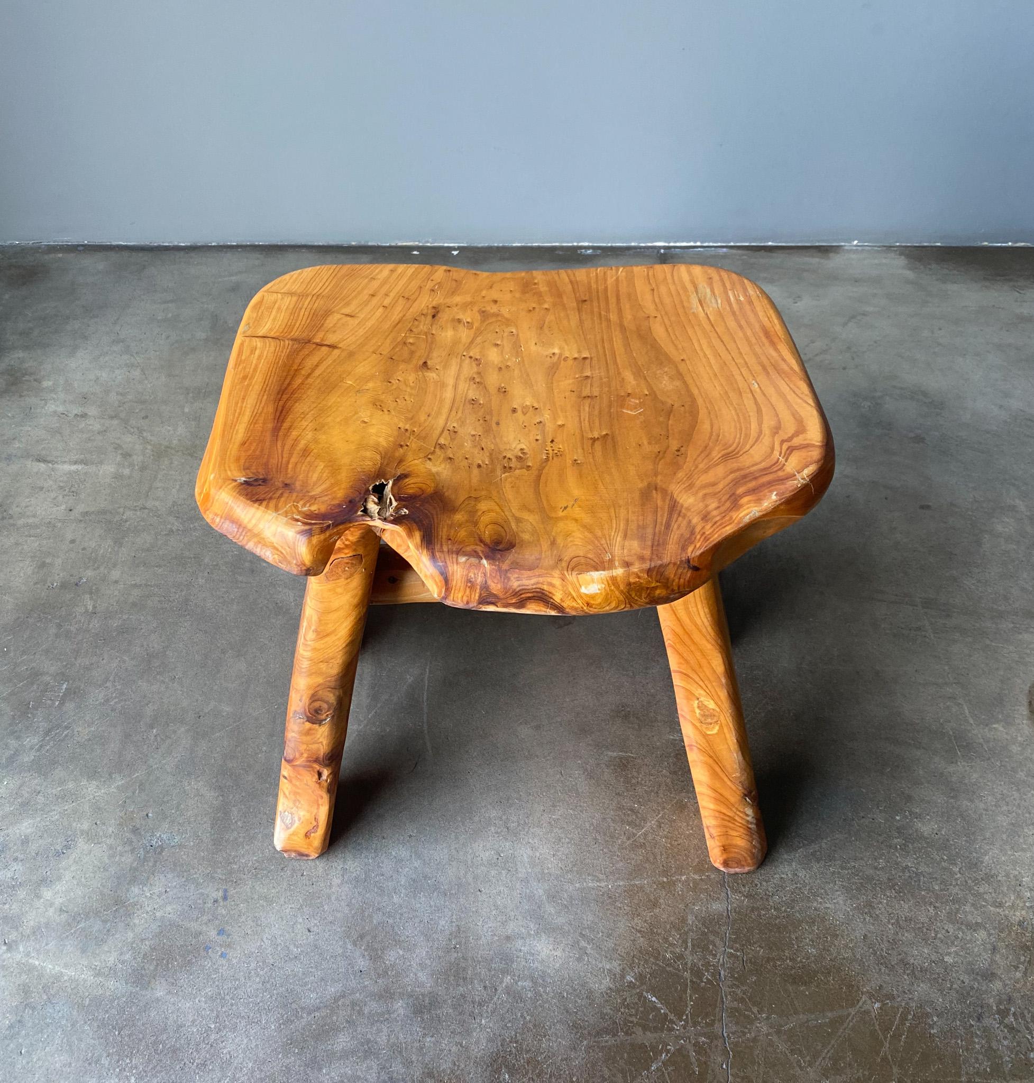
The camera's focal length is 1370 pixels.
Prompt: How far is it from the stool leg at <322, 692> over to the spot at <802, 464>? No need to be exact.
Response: 49 cm

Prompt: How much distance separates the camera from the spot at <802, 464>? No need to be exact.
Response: 113 cm

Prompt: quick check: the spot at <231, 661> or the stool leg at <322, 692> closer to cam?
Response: the stool leg at <322, 692>

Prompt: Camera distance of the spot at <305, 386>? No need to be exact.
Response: 123 cm

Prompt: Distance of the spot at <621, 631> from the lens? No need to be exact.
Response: 157 cm

